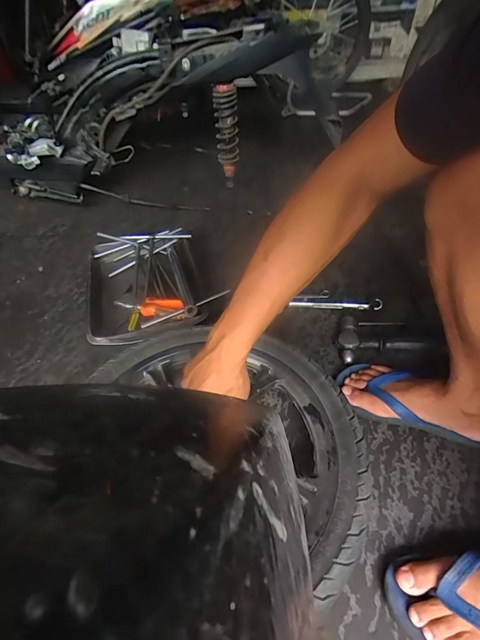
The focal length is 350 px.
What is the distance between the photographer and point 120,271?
2.829 feet

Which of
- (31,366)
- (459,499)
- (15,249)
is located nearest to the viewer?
(459,499)

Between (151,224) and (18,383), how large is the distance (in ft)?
1.84

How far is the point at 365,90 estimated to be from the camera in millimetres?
1598

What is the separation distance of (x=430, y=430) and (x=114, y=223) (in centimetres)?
92.8

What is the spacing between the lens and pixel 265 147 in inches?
55.96

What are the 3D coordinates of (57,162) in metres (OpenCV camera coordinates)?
(-0.502, -0.432, 0.960)

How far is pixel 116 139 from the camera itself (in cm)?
114.7

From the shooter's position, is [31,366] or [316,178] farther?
[31,366]

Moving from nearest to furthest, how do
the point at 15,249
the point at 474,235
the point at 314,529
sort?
the point at 474,235
the point at 314,529
the point at 15,249

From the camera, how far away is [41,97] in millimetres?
1076

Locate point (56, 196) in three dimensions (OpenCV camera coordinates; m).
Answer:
(-0.550, -0.372, 1.048)

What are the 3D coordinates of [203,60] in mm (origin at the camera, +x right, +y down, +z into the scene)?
(-84, -593, 797)

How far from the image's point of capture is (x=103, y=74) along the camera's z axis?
0.85 m

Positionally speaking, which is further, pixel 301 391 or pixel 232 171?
pixel 232 171

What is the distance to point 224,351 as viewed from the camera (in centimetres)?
40.7

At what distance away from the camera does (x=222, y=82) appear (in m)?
0.85

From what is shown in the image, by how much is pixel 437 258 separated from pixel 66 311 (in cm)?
73.2

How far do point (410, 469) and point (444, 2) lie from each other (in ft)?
3.36

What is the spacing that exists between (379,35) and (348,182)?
1.73 m

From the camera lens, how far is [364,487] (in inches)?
17.24

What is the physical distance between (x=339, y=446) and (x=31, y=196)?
1109 millimetres
